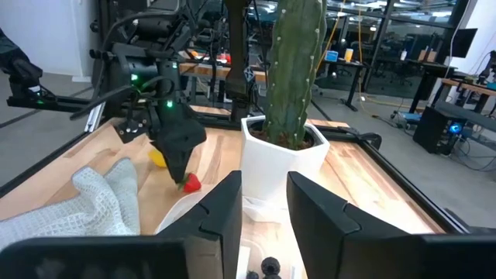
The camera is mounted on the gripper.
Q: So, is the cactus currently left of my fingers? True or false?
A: False.
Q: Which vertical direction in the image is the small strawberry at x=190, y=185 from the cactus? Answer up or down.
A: down
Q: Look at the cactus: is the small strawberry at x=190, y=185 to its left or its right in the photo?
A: left
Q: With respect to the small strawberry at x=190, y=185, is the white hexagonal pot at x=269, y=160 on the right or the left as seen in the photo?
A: right
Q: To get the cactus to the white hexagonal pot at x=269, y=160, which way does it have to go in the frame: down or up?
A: down
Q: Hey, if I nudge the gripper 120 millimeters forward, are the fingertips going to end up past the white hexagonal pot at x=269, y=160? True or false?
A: False.
